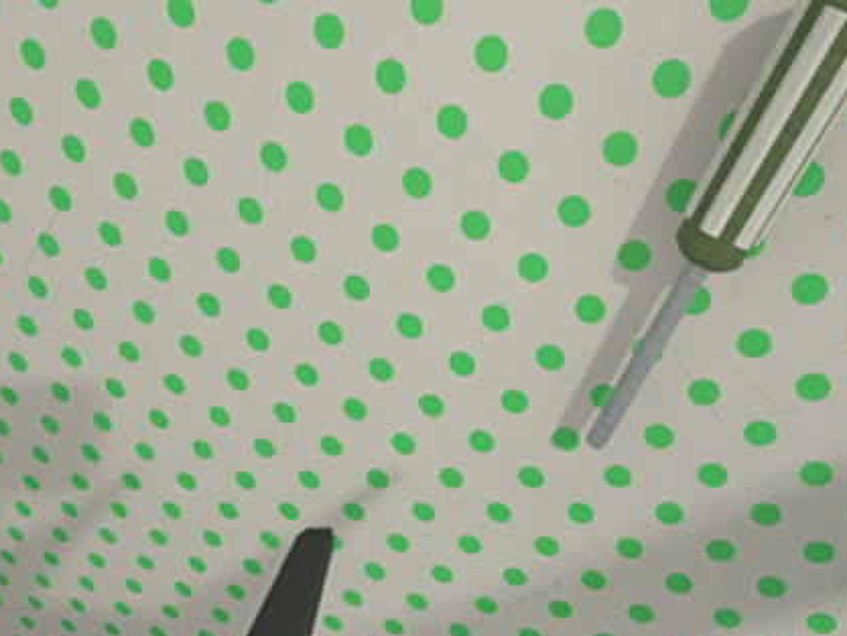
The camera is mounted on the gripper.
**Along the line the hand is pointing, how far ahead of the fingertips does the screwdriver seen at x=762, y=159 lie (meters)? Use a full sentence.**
Along the gripper's pointing direction, the screwdriver seen at x=762, y=159 lies ahead of the fingertips by 0.095 m.

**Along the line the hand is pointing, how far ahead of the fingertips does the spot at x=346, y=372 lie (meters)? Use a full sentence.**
Along the gripper's pointing direction, the spot at x=346, y=372 lies ahead of the fingertips by 0.145 m.

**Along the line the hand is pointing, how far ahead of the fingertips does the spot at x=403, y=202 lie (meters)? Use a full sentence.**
Along the gripper's pointing direction, the spot at x=403, y=202 lies ahead of the fingertips by 0.142 m.

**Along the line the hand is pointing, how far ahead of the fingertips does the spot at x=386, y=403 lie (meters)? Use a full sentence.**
Along the gripper's pointing direction, the spot at x=386, y=403 lies ahead of the fingertips by 0.139 m.

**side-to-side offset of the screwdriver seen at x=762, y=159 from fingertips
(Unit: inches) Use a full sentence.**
The arm's lateral step to align the jaws with the screwdriver seen at x=762, y=159 is 1.9 in right.

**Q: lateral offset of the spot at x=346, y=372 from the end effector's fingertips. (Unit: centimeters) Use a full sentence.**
Relative to the jaws, the side-to-side position of the spot at x=346, y=372 is 7.4 cm left.

